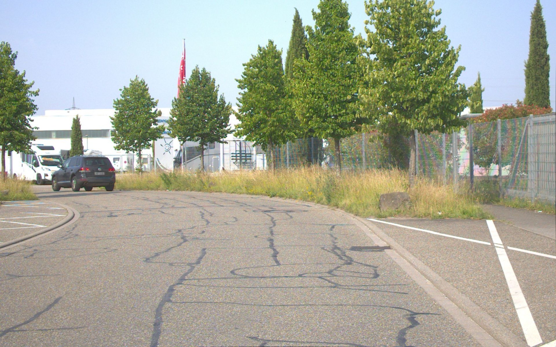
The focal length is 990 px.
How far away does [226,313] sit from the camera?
939 centimetres

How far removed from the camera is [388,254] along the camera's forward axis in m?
14.8

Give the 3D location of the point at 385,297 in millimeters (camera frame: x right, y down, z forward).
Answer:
(1150, 1344, 10488)

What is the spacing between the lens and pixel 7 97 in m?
37.2

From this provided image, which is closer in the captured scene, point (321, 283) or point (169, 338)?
point (169, 338)

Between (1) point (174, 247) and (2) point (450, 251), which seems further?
(1) point (174, 247)

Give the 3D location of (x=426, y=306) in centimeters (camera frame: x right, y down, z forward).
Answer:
(151, 137, 997)

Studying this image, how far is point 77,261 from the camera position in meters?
14.2

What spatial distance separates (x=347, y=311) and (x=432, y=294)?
5.26 feet

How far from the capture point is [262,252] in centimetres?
1497

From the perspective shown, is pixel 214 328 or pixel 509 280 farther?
pixel 509 280

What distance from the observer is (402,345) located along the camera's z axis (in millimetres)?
7985

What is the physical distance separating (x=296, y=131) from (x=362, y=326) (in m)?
29.1

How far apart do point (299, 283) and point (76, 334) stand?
3.76 meters

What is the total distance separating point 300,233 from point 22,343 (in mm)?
10673

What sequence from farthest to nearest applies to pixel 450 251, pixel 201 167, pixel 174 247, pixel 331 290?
1. pixel 201 167
2. pixel 174 247
3. pixel 450 251
4. pixel 331 290

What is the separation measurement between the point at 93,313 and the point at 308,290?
8.30 ft

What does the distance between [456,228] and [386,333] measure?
396 inches

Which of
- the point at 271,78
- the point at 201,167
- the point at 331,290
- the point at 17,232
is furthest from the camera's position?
the point at 201,167

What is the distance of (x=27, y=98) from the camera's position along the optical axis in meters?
37.1

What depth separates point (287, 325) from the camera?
8.82 meters

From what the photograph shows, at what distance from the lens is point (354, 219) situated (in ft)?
72.6

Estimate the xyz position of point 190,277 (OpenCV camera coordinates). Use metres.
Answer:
(-1.03, 1.28, 11.87)
